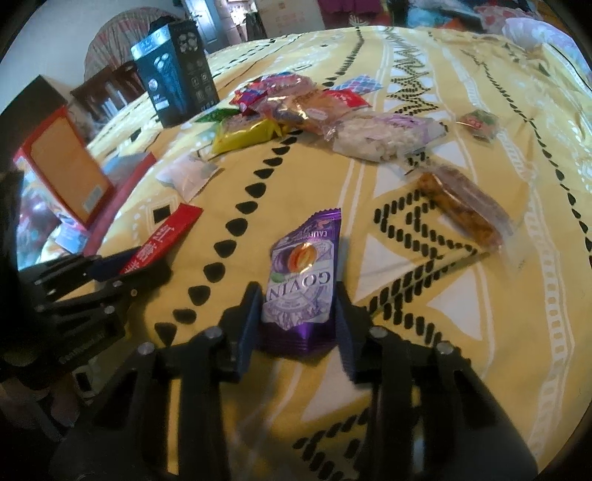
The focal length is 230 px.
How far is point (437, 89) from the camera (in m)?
0.24
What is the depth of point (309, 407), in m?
0.08
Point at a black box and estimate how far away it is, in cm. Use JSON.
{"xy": [173, 69], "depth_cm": 24.8}
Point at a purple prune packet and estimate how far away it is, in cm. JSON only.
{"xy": [296, 318], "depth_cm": 9.9}
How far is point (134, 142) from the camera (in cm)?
33.6
